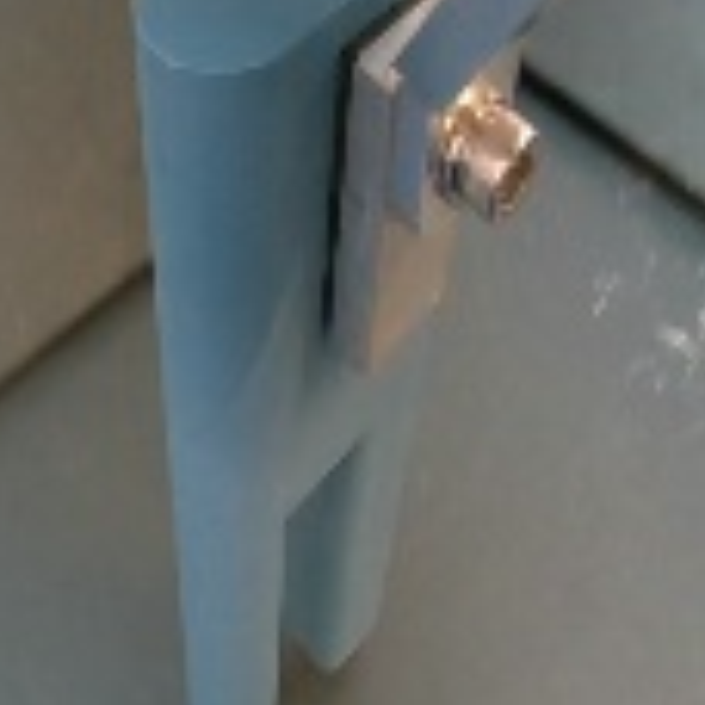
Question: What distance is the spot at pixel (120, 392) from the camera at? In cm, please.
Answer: 29.0 centimetres.

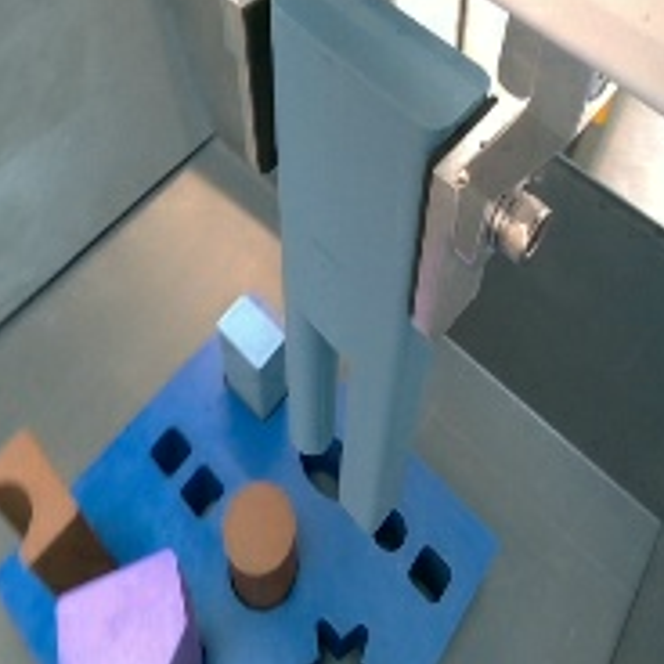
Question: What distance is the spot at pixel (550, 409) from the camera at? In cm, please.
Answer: 45.6 centimetres.

